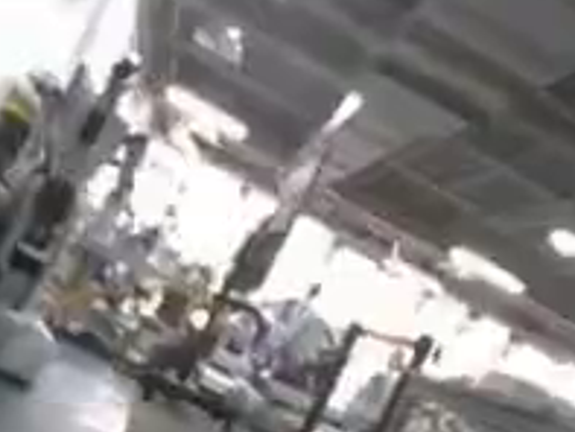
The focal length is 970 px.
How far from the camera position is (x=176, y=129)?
921.9cm

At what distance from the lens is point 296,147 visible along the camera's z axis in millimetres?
9317

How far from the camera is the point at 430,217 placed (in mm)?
8957

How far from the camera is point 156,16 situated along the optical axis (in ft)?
31.180

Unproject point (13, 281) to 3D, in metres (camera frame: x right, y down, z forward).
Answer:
(-1.416, 0.354, 5.191)

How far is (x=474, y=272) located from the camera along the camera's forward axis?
8602 millimetres

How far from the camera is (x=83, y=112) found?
4.962 meters

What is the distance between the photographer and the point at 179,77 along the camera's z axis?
9.391m

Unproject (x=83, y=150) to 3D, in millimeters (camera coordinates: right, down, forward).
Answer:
(-999, -314, 4976)

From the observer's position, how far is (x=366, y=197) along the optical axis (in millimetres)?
9122

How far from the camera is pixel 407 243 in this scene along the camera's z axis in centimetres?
882.2

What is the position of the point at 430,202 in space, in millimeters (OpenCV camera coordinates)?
(1355, -112, 9017)
